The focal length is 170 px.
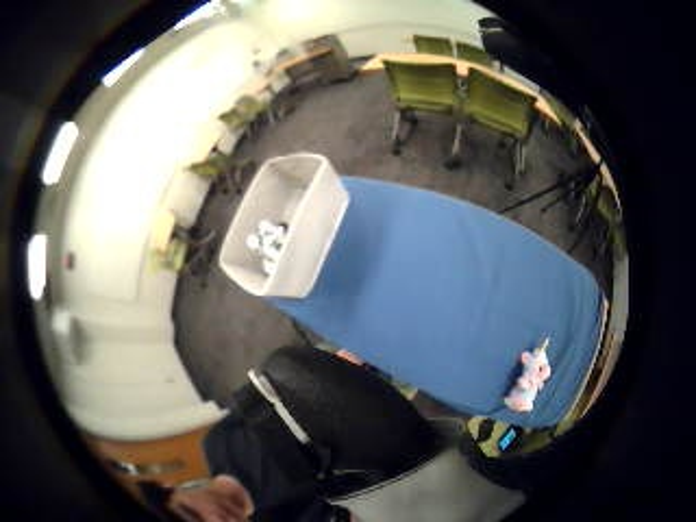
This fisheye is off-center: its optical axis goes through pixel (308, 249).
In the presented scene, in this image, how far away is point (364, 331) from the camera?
38.5 centimetres

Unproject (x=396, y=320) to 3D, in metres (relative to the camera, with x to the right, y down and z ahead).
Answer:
(0.210, 0.171, 0.357)

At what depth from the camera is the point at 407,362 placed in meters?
0.316

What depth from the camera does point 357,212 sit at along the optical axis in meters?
0.479

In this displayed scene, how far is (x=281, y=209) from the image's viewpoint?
0.550 meters

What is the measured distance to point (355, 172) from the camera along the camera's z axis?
1272mm

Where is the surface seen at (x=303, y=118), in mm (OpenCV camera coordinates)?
(-74, -1686, 1815)

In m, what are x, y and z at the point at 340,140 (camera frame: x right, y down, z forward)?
(0.301, -1.062, 1.439)

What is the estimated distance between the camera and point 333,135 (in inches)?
58.72

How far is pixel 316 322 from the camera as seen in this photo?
1.459 ft

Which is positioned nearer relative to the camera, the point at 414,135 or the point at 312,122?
the point at 414,135

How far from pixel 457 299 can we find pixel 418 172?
3.608 feet

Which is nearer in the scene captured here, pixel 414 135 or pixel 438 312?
pixel 438 312

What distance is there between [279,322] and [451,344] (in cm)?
121.8

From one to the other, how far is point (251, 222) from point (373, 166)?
3.789ft

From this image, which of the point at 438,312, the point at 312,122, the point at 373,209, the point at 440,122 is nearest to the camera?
the point at 438,312

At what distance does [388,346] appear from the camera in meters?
0.348

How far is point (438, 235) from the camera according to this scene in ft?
1.181

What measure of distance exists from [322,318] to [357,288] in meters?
0.127

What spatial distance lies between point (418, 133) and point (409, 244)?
1.392 meters

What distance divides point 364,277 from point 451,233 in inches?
10.05

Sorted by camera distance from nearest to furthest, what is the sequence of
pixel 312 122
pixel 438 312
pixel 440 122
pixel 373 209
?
pixel 438 312 → pixel 373 209 → pixel 440 122 → pixel 312 122

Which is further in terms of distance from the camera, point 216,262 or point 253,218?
point 216,262
